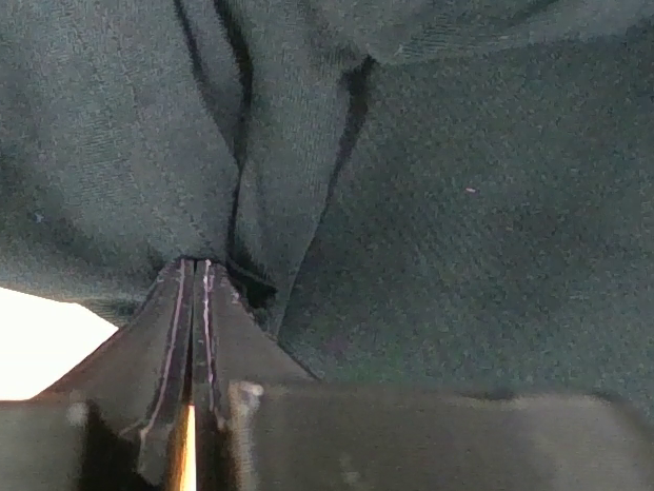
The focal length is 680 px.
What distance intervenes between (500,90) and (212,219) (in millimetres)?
62

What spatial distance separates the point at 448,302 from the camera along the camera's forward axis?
15.0 cm

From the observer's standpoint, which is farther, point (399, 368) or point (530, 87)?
point (399, 368)

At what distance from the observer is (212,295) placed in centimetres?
12.0

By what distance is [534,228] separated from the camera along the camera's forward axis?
5.65 inches

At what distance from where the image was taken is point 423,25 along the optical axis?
0.131 m

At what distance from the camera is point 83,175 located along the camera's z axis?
0.139m

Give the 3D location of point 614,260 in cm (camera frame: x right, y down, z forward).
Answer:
(5.5, 0.3, 14.7)

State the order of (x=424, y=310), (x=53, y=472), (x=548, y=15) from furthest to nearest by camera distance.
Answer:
(x=424, y=310) → (x=548, y=15) → (x=53, y=472)

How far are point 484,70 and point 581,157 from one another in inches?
0.97

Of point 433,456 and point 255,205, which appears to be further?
point 255,205

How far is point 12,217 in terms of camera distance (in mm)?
142

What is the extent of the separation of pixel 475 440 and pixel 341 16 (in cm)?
10.9

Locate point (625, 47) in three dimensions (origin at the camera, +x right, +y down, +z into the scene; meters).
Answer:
(0.055, -0.037, 0.137)

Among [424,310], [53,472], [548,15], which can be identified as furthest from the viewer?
[424,310]

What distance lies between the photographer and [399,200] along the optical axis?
143 mm

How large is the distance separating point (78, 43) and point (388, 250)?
0.077 meters

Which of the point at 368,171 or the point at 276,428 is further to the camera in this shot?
the point at 368,171

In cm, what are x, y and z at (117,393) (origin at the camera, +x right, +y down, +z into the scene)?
(-2.4, 1.7, 7.7)

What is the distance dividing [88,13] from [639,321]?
12.8cm

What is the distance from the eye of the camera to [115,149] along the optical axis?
5.34 inches

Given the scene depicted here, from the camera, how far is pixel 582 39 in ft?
0.448

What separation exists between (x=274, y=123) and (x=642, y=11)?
69 millimetres
